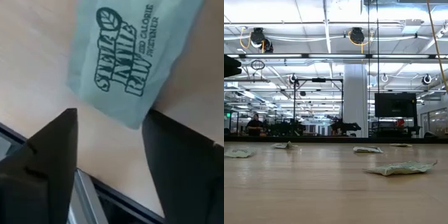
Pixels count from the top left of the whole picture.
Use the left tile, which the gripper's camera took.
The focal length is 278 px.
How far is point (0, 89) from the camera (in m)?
0.132
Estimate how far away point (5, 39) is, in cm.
10.7
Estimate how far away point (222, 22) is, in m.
0.074
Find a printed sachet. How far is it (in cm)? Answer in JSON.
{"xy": [137, 36], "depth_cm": 8.7}
